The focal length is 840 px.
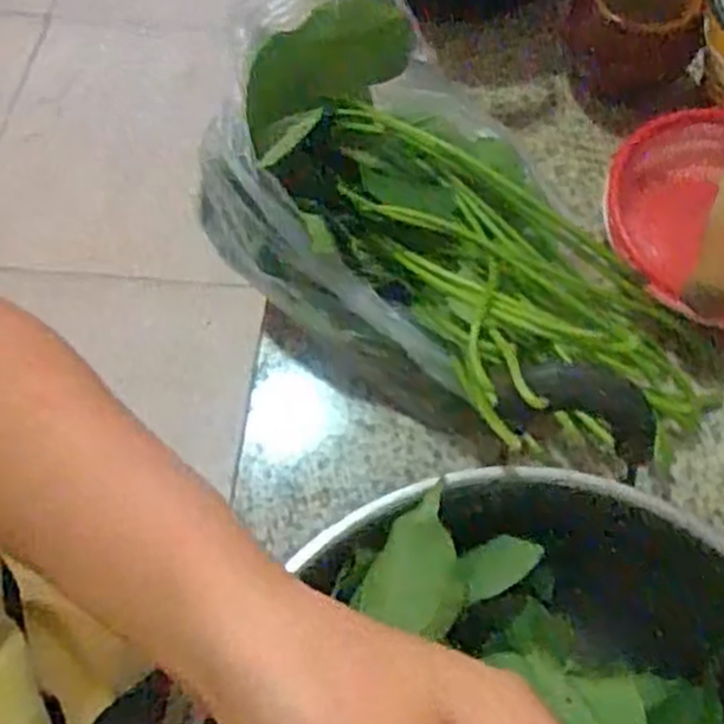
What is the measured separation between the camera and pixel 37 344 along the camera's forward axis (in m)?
0.338

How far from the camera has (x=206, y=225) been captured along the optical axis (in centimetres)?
59.7

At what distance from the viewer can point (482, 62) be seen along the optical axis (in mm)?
743

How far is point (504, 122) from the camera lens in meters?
0.691

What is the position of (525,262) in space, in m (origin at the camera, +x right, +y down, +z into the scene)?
(0.119, -0.074, 0.584)

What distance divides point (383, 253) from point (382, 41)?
6.00 inches

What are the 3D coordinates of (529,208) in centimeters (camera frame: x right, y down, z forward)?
(12.3, -11.4, 58.9)

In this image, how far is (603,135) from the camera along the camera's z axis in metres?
0.676

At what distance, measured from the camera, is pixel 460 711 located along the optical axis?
0.769 ft

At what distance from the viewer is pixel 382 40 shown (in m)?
0.571

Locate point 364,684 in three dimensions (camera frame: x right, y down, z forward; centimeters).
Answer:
(0.3, 8.2, 23.8)

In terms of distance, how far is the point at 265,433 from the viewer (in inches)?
23.56

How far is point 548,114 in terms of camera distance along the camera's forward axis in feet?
2.259
